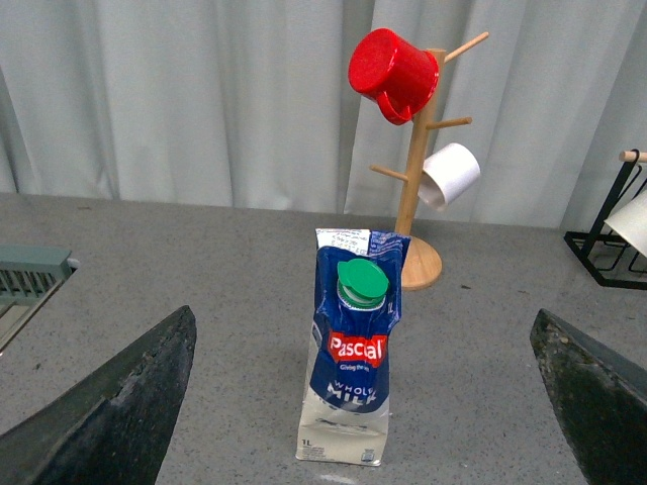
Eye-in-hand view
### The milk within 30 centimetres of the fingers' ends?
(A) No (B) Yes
B

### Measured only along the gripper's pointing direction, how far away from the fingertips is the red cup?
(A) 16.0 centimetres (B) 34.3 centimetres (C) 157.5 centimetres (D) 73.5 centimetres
B

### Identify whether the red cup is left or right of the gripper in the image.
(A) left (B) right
B

